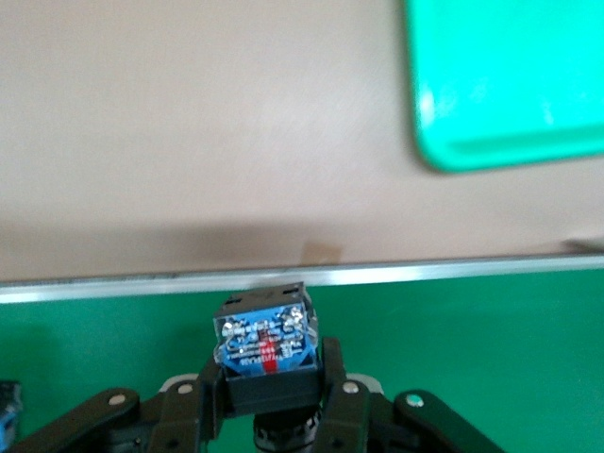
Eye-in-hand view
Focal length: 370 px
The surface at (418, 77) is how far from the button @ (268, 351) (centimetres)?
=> About 19.7 centimetres.
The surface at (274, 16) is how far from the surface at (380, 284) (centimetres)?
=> About 19.4 centimetres.
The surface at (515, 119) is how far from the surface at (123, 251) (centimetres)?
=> About 30.4 centimetres.
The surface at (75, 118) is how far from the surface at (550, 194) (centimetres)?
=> About 35.2 centimetres.
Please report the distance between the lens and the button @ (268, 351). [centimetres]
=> About 12.8 centimetres.
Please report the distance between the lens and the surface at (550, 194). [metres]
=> About 0.274 metres.
